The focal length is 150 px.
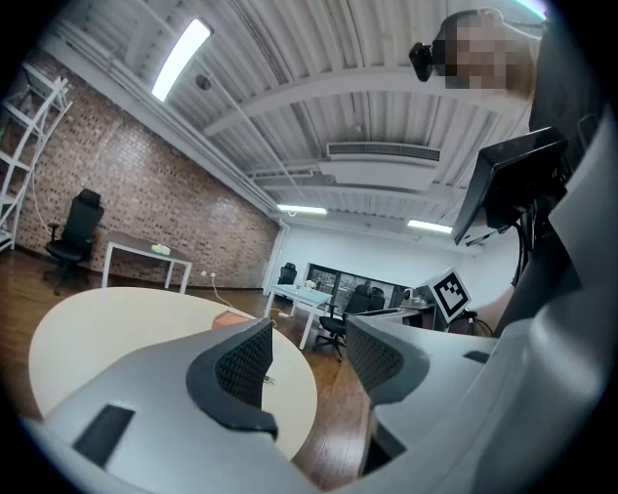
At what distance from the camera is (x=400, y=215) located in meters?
3.196

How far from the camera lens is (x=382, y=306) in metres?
2.312

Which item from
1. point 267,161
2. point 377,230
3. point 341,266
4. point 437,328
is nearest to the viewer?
point 437,328

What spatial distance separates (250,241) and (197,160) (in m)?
2.394

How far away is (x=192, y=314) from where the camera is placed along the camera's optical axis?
0.550 meters

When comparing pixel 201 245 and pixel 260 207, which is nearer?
pixel 201 245

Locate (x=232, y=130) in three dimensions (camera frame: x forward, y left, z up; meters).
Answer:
(1.875, 1.251, 1.908)

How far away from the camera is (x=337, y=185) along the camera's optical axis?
246.1cm

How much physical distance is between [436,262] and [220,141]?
584.6 centimetres

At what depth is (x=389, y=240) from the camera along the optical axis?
3875mm

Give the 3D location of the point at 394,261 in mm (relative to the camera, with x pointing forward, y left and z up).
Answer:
(3724, -2373, -397)

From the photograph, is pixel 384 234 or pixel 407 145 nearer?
pixel 407 145

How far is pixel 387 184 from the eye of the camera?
1.977 m

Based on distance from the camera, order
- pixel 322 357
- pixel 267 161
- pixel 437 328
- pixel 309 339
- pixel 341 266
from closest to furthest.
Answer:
pixel 437 328 → pixel 322 357 → pixel 309 339 → pixel 267 161 → pixel 341 266

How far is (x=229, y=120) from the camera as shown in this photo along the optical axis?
1.468 meters

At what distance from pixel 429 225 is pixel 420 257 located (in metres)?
1.633

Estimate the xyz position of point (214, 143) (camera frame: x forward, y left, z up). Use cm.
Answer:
(219.0, 182.3, 199.2)

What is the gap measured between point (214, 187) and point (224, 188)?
24.6 centimetres

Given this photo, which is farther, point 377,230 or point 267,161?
point 377,230

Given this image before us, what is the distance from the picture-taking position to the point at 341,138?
1.763m

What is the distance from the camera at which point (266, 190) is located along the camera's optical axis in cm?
354.9

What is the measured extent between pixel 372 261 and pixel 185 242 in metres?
4.450

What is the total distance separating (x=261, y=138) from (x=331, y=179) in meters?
1.313
